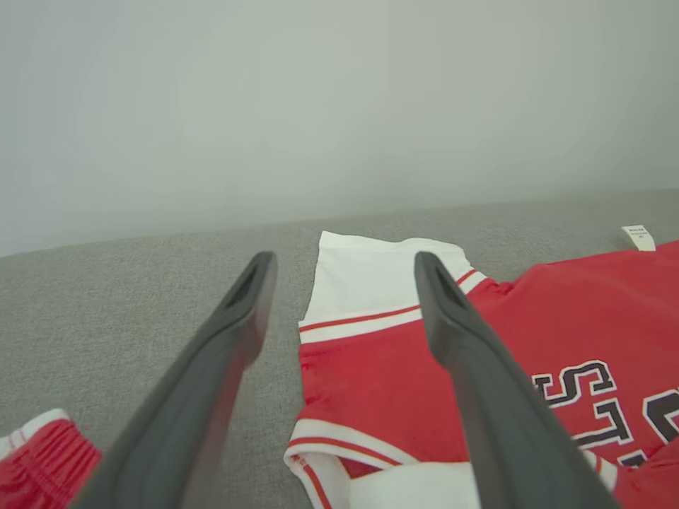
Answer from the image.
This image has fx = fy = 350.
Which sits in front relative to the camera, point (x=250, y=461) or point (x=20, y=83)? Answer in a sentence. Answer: I'd say point (x=250, y=461).
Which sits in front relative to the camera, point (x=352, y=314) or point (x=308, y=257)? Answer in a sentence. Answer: I'd say point (x=352, y=314).
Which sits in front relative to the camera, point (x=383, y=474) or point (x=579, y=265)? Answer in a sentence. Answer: I'd say point (x=383, y=474).
